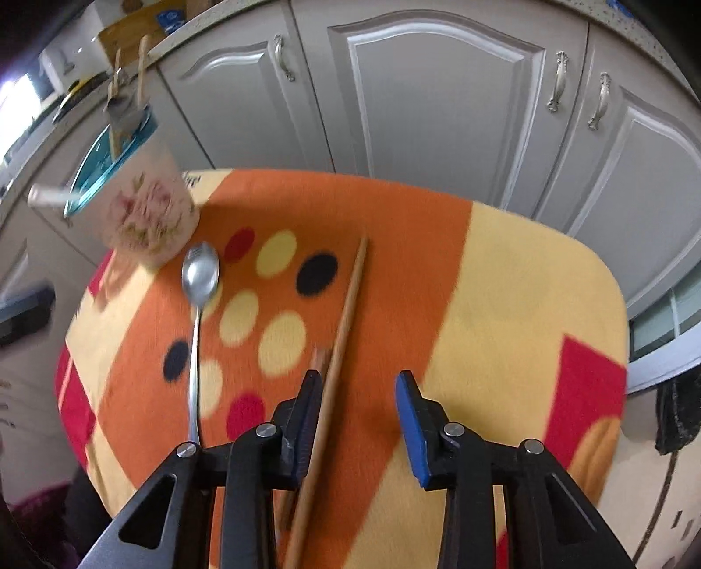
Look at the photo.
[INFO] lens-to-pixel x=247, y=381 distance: 15.8 centimetres.
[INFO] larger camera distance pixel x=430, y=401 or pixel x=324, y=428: Pixel x=324, y=428.
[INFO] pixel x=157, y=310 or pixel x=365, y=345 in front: Pixel x=365, y=345.
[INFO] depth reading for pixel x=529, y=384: 13.0 centimetres.
